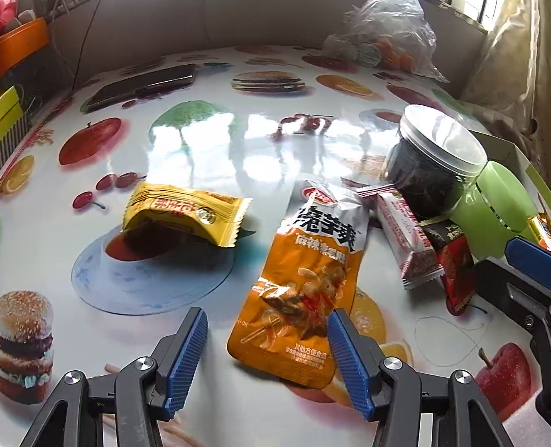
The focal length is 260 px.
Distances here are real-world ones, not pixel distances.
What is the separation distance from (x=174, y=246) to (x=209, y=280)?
3.2cm

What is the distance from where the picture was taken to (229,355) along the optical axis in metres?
0.109

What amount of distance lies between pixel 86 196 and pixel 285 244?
6.57 inches

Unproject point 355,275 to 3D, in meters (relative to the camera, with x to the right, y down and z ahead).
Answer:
(0.045, 0.029, 0.136)

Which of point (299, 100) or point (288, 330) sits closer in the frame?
point (288, 330)

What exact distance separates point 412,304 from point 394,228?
0.047 m

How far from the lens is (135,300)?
121 mm

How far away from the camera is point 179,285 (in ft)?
0.423

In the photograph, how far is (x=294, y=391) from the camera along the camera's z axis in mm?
101

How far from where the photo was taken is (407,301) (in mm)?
130

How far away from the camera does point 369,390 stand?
63 mm

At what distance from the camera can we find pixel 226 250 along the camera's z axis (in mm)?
143

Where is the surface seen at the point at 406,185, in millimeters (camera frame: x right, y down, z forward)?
(94, -29, 165)

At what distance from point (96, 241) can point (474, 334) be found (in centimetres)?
25.9

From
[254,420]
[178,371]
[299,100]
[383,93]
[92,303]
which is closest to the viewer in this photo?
[178,371]

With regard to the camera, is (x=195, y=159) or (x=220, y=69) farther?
(x=220, y=69)

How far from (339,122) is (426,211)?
0.411 feet

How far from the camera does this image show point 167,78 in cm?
28.6

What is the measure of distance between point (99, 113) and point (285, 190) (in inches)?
10.97

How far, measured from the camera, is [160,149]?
0.656 ft

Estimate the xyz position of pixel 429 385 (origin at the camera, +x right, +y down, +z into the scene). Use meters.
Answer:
(0.054, 0.054, 0.063)

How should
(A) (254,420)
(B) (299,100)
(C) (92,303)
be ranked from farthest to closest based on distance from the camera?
(B) (299,100)
(C) (92,303)
(A) (254,420)

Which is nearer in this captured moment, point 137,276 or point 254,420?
point 254,420
